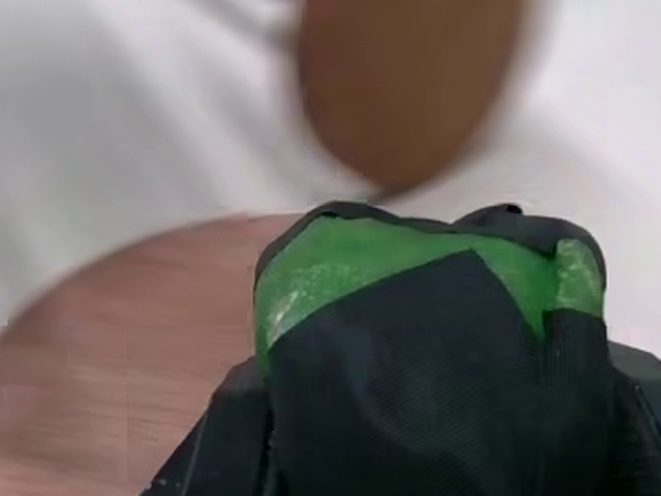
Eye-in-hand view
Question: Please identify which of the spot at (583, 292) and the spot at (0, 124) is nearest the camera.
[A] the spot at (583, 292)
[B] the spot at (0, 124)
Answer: [A] the spot at (583, 292)

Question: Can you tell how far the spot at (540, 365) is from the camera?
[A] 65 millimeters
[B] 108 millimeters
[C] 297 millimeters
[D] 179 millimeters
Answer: [A] 65 millimeters

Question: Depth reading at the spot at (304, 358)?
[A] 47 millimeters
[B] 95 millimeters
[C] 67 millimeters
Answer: [C] 67 millimeters

